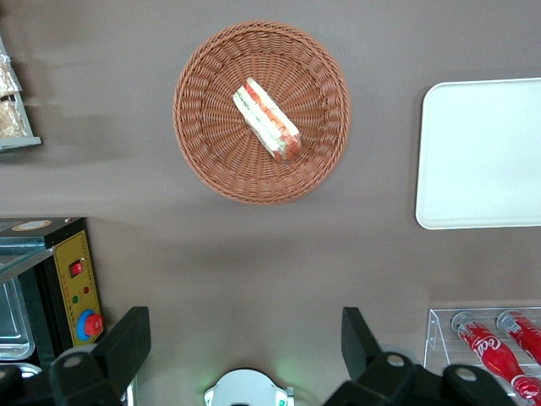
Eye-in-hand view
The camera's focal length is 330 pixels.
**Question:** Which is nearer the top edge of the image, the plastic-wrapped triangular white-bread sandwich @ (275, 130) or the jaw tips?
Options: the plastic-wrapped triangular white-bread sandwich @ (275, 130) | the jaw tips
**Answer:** the plastic-wrapped triangular white-bread sandwich @ (275, 130)

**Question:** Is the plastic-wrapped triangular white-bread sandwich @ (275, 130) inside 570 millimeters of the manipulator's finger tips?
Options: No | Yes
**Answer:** Yes

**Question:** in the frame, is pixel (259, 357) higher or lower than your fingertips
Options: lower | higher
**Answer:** lower

